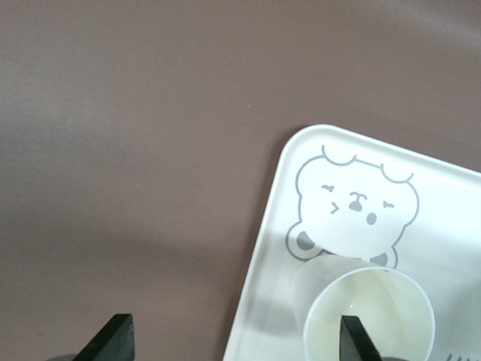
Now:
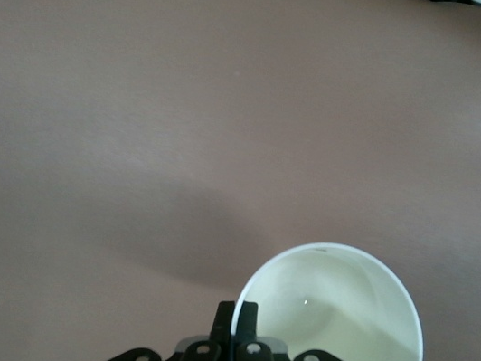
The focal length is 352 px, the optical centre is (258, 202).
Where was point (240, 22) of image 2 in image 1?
out of view
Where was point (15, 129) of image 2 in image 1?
out of view
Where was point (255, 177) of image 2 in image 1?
out of view
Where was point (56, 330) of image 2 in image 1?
out of view
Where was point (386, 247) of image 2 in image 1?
[105, 26]
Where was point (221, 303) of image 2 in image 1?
on the gripper
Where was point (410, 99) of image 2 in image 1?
out of view
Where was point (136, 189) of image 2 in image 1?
out of view
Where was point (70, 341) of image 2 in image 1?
out of view
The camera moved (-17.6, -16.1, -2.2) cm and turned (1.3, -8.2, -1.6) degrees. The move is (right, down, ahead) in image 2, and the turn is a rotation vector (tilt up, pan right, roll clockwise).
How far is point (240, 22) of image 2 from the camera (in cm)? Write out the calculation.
Same point in image 1: out of view, so can't triangulate
Depth ≈ 28.9 cm
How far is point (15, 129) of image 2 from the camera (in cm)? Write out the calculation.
Same point in image 1: out of view, so can't triangulate
Depth ≈ 29.8 cm
